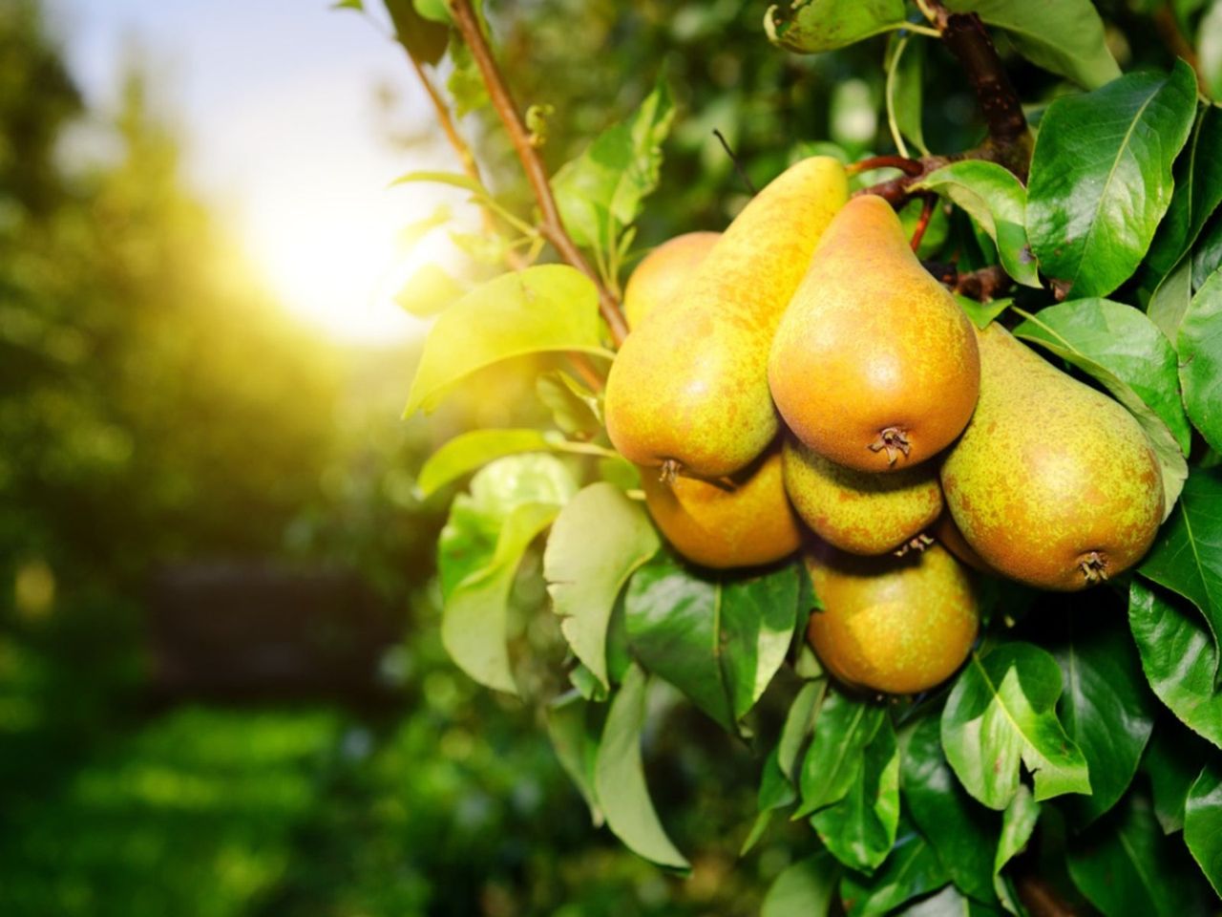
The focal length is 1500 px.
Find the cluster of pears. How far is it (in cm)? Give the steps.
Pixel: (864, 431)
Opposite edges: (634, 274), (1094, 582)
Size in the image = sqrt((1094 - 634)^2 + (582 - 274)^2) = 554 px
Real size: about 17.4 cm
Depth = focal length * real size / size in the image = 1500 * 17.4 / 554 = 47.1 cm
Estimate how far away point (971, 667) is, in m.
0.52
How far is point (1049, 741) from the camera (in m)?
0.47
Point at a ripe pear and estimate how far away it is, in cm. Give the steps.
Pixel: (723, 335)
Opposite edges: (649, 465), (820, 157)
Size in the image = sqrt((820 - 649)^2 + (465 - 157)^2) = 352 px
Real size: about 11.3 cm
Depth = focal length * real size / size in the image = 1500 * 11.3 / 352 = 48.2 cm
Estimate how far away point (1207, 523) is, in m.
0.46
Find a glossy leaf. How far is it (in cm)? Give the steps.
Pixel: (1107, 176)
Opposite edges: (1061, 282), (1151, 71)
Size in the image = sqrt((1151 - 1061)^2 + (282 - 71)^2) = 229 px
Real size: about 7.2 cm
Depth = focal length * real size / size in the image = 1500 * 7.2 / 229 = 47.2 cm
